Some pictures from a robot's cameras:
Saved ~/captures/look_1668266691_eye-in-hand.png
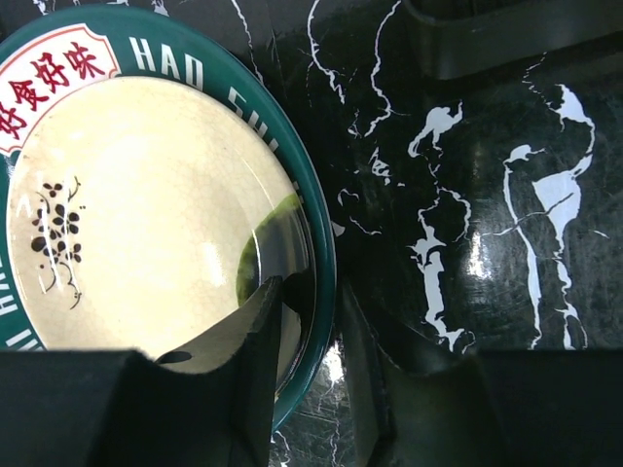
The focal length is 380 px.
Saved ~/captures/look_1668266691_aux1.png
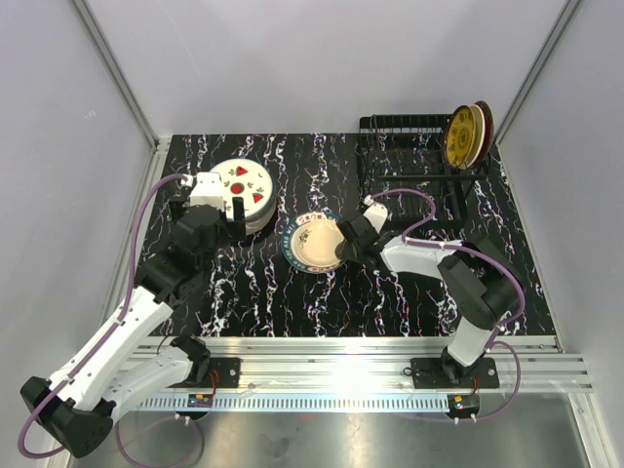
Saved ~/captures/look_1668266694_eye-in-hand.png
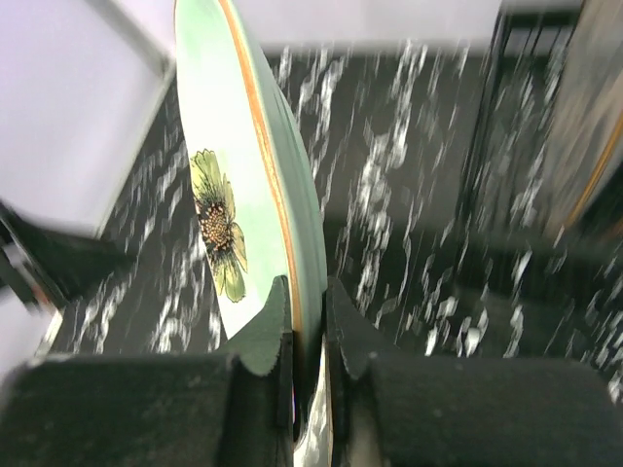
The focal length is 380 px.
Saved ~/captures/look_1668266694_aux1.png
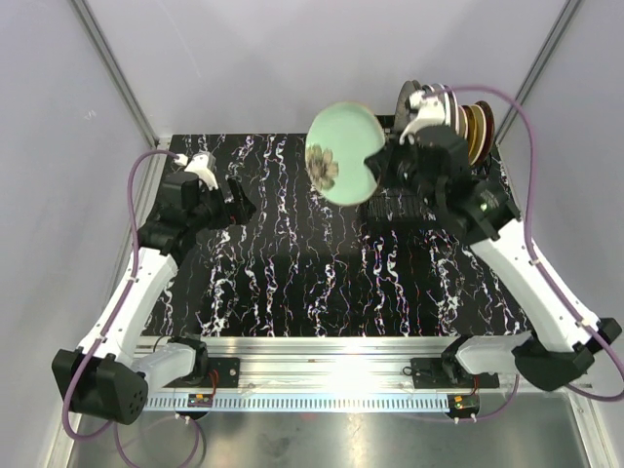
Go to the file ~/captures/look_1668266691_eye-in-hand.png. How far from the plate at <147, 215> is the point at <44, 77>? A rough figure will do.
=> I'd say 7 centimeters.
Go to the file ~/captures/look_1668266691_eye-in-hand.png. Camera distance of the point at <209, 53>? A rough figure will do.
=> 14 centimeters from the camera.
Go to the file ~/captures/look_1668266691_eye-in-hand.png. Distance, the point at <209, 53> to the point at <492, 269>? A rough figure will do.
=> Somewhere around 13 centimeters.
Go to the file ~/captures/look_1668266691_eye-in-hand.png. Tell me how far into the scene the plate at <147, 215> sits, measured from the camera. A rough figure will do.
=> That's 17 centimeters.
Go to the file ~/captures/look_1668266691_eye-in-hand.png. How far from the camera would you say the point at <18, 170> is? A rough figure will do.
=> It's about 17 centimeters away.
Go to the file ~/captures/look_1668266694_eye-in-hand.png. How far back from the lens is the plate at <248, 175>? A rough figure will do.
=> Maybe 18 centimeters.
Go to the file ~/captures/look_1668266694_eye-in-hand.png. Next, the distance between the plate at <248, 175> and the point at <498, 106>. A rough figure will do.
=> About 52 centimeters.
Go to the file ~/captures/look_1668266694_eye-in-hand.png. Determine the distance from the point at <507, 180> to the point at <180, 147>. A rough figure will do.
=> roughly 59 centimeters
